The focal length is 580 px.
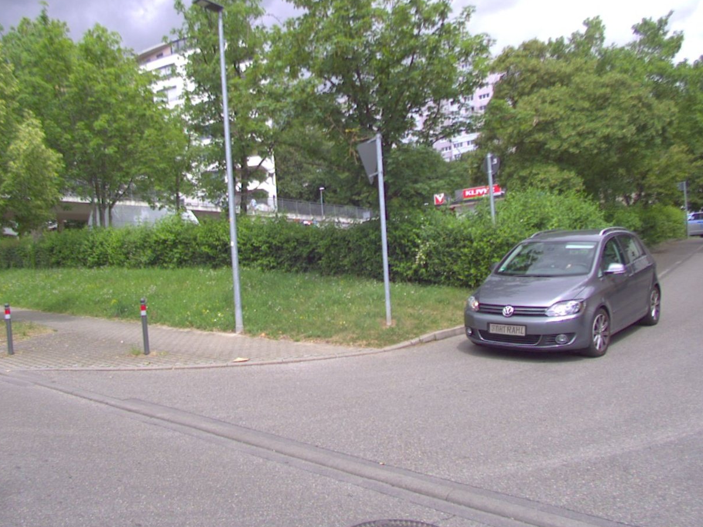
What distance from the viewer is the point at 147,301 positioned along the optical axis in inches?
547

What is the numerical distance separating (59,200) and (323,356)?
977 cm

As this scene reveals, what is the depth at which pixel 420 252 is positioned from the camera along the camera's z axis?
1277 centimetres

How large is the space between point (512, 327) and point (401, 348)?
1728mm

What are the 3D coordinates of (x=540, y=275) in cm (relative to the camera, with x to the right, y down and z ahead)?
(263, 16, 848)

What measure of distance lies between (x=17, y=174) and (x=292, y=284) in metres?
6.42

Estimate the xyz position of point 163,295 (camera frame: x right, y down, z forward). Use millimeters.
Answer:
(-4893, 801, 14826)

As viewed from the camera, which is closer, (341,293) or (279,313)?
(279,313)

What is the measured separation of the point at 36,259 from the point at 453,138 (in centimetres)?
1892

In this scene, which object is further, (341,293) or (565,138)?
(565,138)

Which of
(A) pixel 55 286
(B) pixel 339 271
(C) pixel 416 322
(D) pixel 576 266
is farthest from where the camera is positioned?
(A) pixel 55 286

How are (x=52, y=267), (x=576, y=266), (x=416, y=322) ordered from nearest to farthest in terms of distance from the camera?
(x=576, y=266) < (x=416, y=322) < (x=52, y=267)

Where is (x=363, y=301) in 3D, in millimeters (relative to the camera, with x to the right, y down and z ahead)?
(215, 718, 11377)

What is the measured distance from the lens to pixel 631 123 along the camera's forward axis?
54.2 ft

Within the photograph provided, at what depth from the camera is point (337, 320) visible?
1040 cm

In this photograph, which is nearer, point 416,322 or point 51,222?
point 416,322

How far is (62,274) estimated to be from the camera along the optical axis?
21.6 meters

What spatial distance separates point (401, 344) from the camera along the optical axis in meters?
8.96

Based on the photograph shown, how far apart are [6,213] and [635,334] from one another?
13511 mm

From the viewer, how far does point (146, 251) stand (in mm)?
19310

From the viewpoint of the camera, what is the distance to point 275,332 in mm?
10361

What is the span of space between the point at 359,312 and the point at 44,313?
35.7 feet

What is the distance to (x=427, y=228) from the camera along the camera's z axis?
12728mm
